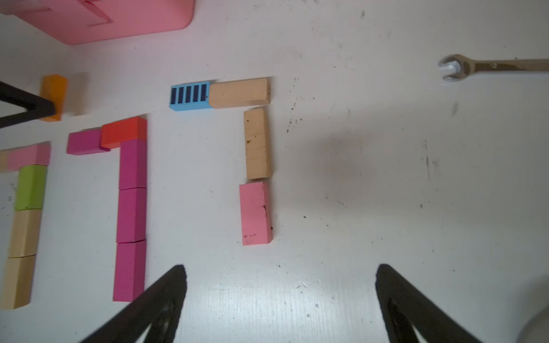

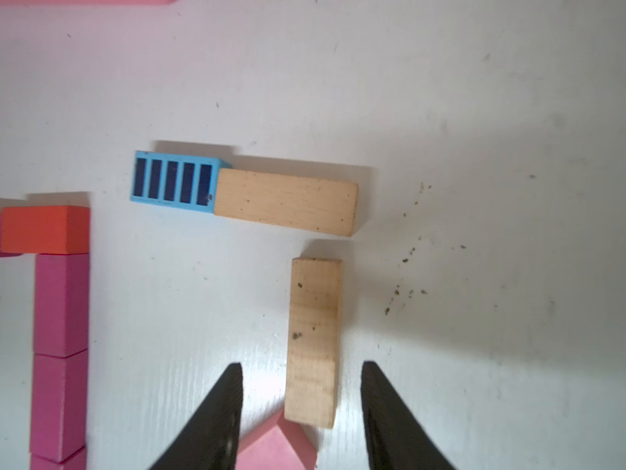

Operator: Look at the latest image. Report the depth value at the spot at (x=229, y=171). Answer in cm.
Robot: ~13.8 cm.
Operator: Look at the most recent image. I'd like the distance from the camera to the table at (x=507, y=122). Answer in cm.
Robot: ~13.3 cm.
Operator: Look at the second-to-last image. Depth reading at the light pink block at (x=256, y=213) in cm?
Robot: ~20.7 cm.
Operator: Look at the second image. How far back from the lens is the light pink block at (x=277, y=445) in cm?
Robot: ~13.8 cm.
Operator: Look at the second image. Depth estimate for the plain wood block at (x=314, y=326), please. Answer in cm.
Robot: ~13.0 cm.
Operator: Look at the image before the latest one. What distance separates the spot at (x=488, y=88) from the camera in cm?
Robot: ~19.7 cm.
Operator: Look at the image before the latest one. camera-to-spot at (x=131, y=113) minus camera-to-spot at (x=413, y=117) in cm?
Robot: ~7.8 cm.
